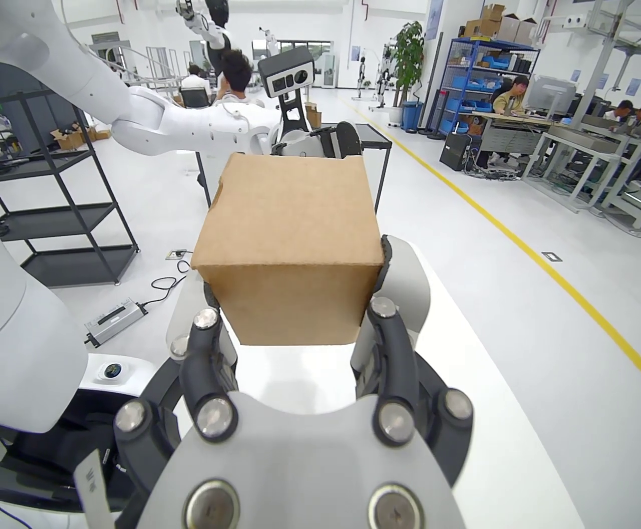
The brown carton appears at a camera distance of 10.0 centimeters.
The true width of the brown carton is 7.8 centimeters.
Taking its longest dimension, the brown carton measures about 11.4 centimeters.
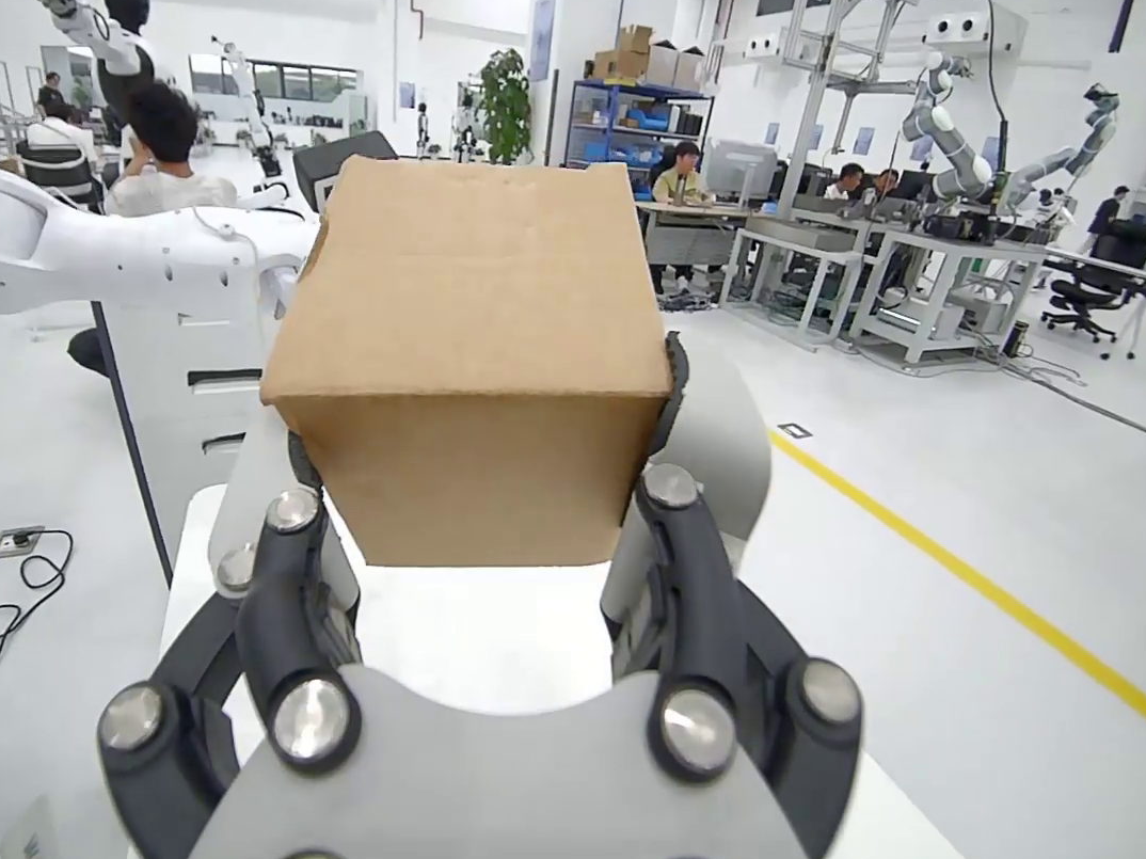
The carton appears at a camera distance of 9.9 centimeters.
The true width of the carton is 7.8 centimeters.
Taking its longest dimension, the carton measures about 11.3 centimeters.
